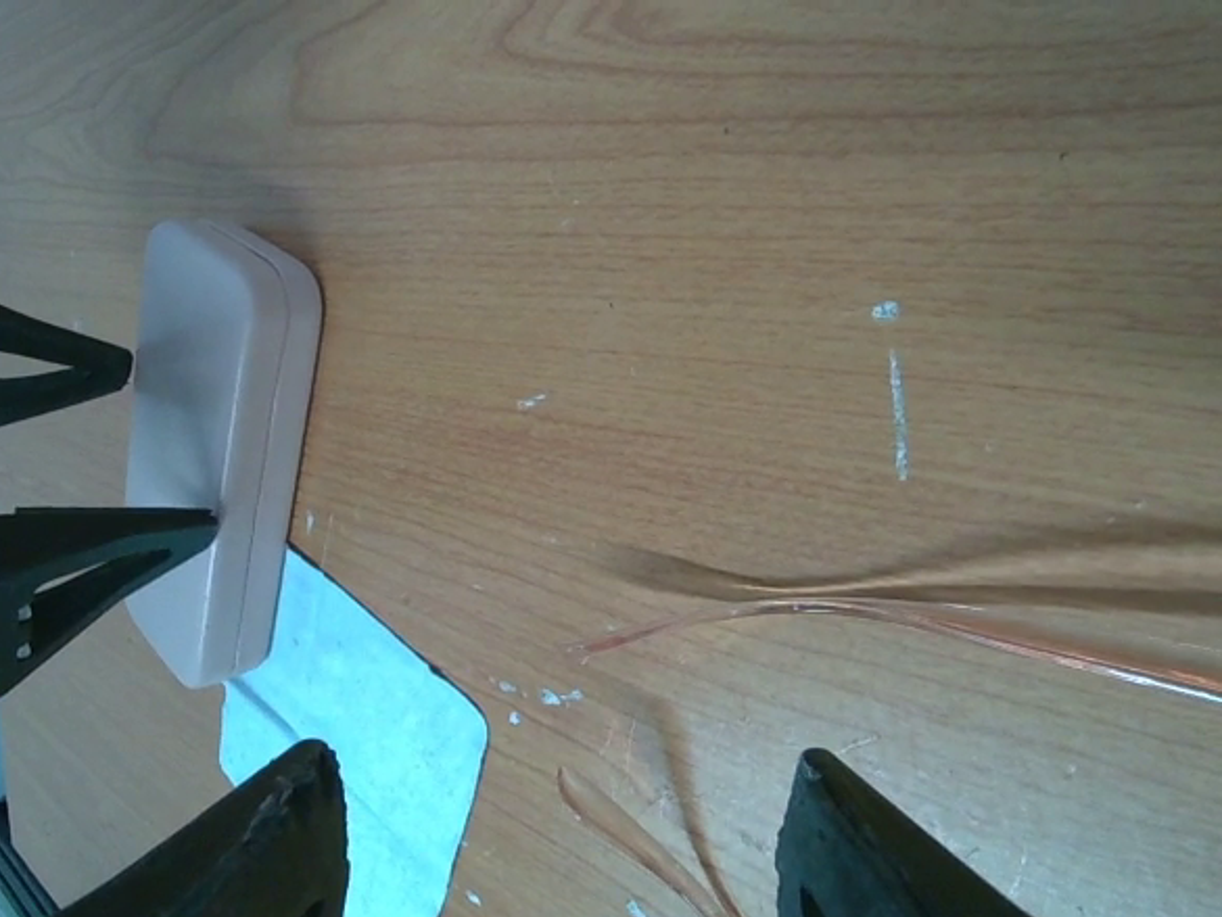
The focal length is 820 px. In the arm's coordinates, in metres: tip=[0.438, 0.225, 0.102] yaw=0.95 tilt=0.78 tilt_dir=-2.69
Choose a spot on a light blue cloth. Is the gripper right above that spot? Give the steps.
Light blue cloth: at (341, 679)
Spot straight below the gripper: (862, 610)
Error right in the picture ≈ -0.182 m
Error up in the picture ≈ -0.057 m
Picture right, in the arm's axes = (cos(yaw), sin(yaw)) = (cos(0.95), sin(0.95)) = (0.582, 0.813)
Picture up, in the arm's axes = (-sin(yaw), cos(yaw)) = (-0.813, 0.582)
Move = error right * picture right + error up * picture up = -0.182 * (0.582, 0.813) + (-0.057) * (-0.813, 0.582) = (-0.060, -0.181) m
New position = tip + move = (0.438, 0.225) + (-0.060, -0.181) = (0.378, 0.044) m
Length of the move = sqrt((-0.060)^2 + (-0.181)^2) = 0.191 m
Lined up (within 0.02 m)? 0.191 >= 0.02, so no
